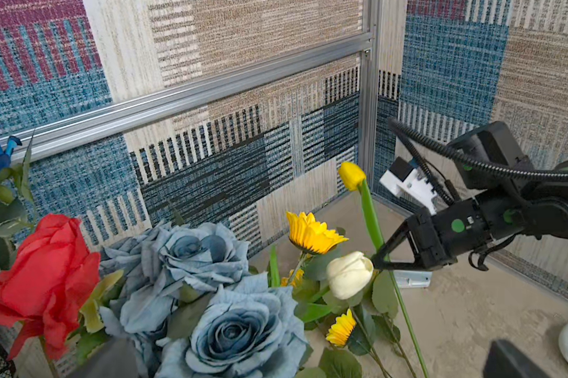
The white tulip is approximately 4 cm in width.
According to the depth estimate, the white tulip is 32 cm from the camera.
